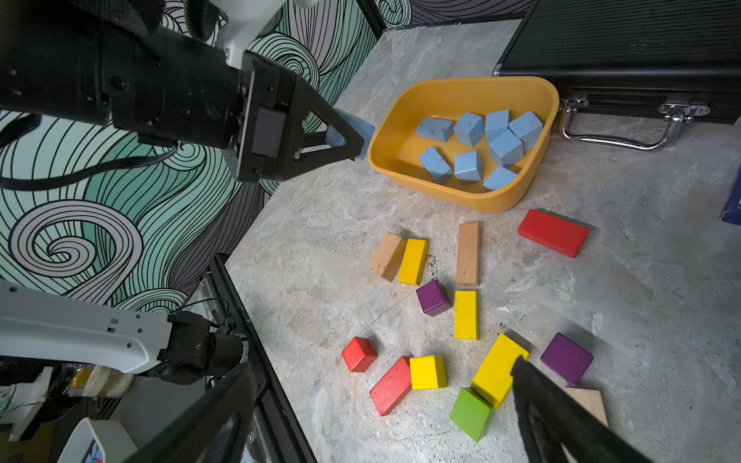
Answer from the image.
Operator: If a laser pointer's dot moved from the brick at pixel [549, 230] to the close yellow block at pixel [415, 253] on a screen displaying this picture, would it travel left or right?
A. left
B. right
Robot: A.
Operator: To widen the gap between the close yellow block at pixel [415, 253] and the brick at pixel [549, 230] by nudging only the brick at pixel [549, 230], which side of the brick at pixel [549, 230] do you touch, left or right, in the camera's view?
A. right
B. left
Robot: B.
